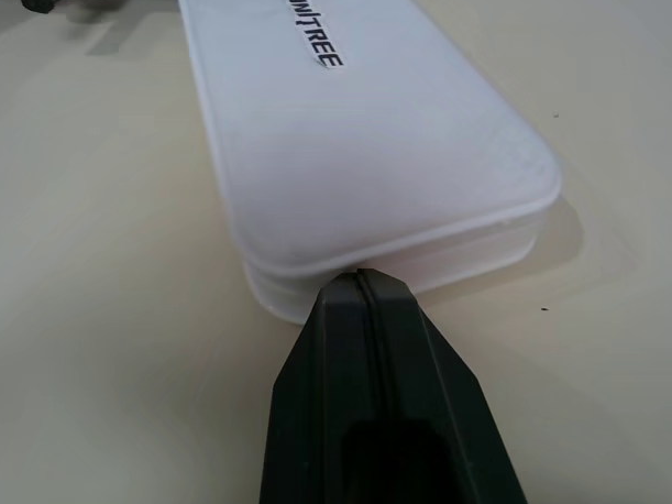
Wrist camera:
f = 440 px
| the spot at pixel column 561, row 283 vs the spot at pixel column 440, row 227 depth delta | 0.023m |
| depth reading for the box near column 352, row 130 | 0.105m |
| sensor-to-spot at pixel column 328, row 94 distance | 0.114m |
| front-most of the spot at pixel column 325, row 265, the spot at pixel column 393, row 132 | the spot at pixel column 325, row 265 |
